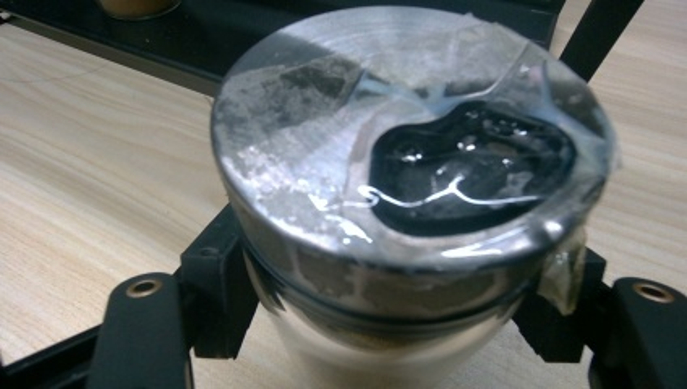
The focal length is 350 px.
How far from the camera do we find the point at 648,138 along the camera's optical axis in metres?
0.191

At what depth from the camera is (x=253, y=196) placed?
0.165 ft

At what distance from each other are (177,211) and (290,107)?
12.3 centimetres

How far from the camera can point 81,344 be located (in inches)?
2.43

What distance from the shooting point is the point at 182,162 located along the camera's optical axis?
0.593 ft

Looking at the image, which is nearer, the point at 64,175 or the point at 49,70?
the point at 64,175

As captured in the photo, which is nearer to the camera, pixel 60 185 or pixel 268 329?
pixel 268 329

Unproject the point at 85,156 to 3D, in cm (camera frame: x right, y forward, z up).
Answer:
(-13.6, 18.4, 2.0)

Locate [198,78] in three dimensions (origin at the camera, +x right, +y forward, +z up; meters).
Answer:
(-0.088, 0.214, 0.070)

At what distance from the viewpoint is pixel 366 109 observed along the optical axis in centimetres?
6.1

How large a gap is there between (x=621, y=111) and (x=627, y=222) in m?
0.088

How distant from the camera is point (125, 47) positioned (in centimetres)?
22.8

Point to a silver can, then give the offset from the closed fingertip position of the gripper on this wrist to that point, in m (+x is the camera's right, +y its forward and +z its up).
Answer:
[405, 146], offset (0.001, -0.056, 0.014)

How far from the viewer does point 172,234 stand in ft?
0.506

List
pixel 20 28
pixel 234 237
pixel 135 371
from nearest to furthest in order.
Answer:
pixel 135 371, pixel 234 237, pixel 20 28

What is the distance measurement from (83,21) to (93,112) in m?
0.102

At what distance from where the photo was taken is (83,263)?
0.477 feet

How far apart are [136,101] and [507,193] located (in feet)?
0.744
